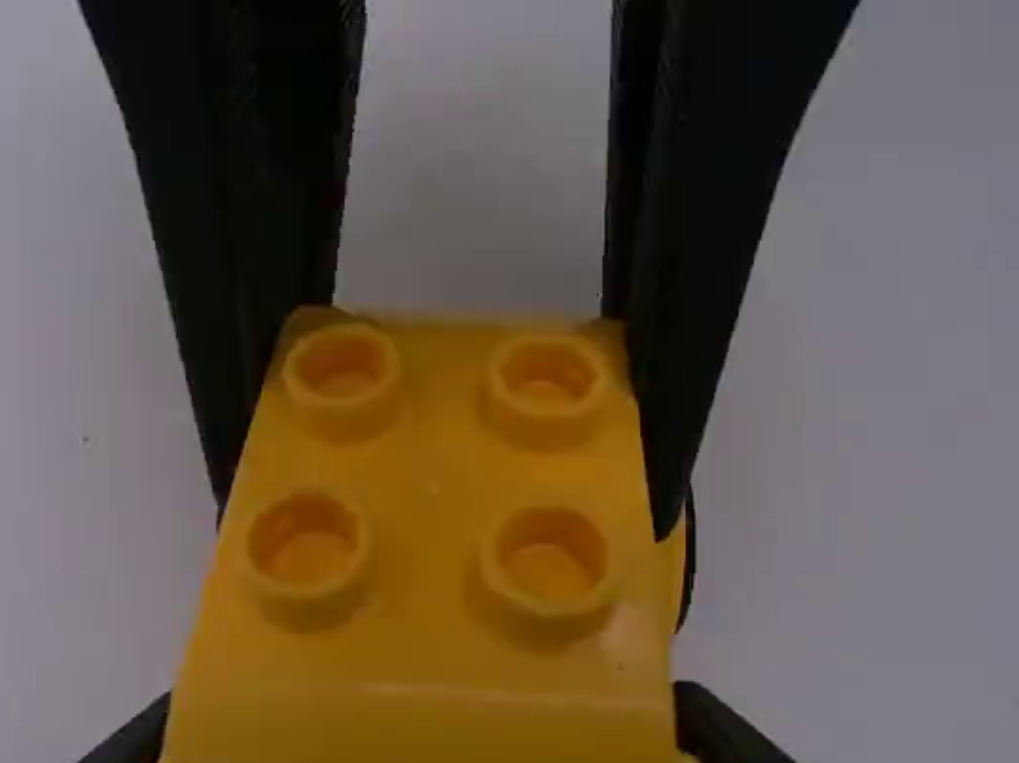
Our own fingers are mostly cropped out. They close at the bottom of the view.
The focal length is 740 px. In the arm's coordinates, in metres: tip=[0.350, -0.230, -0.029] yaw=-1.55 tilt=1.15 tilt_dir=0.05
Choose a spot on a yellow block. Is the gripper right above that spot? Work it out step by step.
Yellow block: pixel (423, 716)
Where the gripper would land: (432, 727)
Gap right in the picture ≈ 0.003 m
Gap up in the picture ≈ -0.016 m
Picture right, in the arm's axes = (cos(yaw), sin(yaw)) = (cos(-1.55), sin(-1.55)) = (0.021, -1.000)
Picture up, in the arm's axes = (-sin(yaw), cos(yaw)) = (1.000, 0.021)
Move = gap right · picture right + gap up · picture up = 0.003 · (0.021, -1.000) + (-0.016) · (1.000, 0.021) = (-0.016, -0.003) m
New position = tip + move = (0.350, -0.230) + (-0.016, -0.003) = (0.334, -0.233) m
Length of the move = √((-0.016)² + (-0.003)²) = 0.016 m
Lined up (within 0.02 m)? 0.016 < 0.02, so yes
